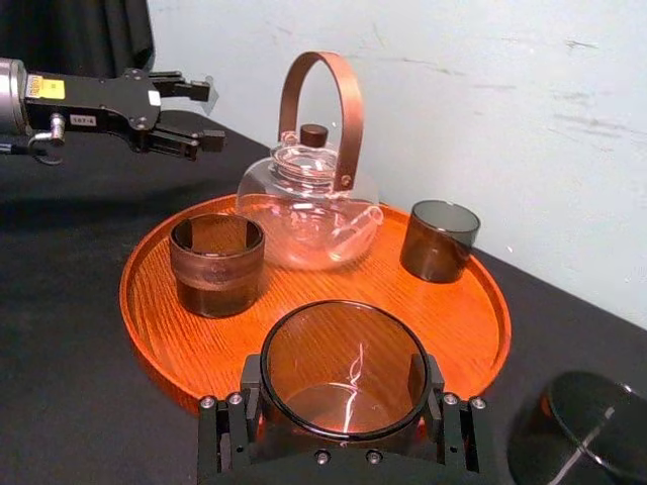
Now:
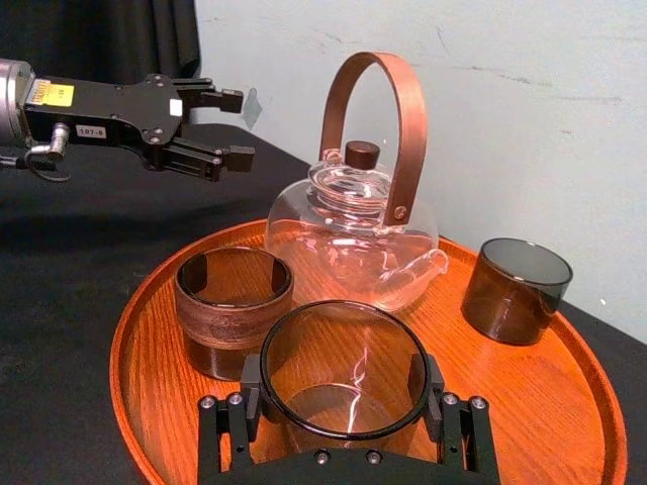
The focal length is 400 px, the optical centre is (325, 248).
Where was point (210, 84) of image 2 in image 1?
[180, 76]
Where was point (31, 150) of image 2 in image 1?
[35, 137]
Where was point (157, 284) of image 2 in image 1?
[146, 249]
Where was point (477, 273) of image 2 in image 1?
[410, 229]
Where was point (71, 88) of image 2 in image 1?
[61, 82]
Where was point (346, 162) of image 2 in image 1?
[301, 142]
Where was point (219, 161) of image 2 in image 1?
[197, 143]
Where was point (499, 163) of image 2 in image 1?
[429, 140]
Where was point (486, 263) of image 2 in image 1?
[416, 220]
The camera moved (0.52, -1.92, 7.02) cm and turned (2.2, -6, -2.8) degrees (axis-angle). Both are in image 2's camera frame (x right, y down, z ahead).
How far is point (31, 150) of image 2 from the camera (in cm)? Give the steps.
In image 1: (35, 137)
Lens distortion: small
With the camera's turn undone = (35, 137) rotated by (-2.2, 6, 2.8) degrees = (102, 148)
Parallax in x = 102 − 31 = 71 px
Pixels from centre = 102 − 325 = -223 px
Depth = (focal length × move right − pixels from centre × move ahead) / parallax = (400 × 0.52 − (-223) × 7.02) / 71 = (208 − (-1565.46)) / 71 = 1773.46 / 71 = 25.0 cm
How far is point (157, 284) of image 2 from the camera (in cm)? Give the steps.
In image 1: (146, 249)
Lens distortion: small
With the camera's turn undone = (146, 249) rotated by (-2.2, 6, 2.8) degrees = (194, 257)
Parallax in x = 194 − 157 = 37 px
Pixels from centre = 194 − 325 = -131 px
Depth = (focal length × move right − pixels from centre × move ahead) / parallax = (400 × 0.52 − (-131) × 7.02) / 37 = (208 − (-919.62)) / 37 = 1127.62 / 37 = 30.5 cm
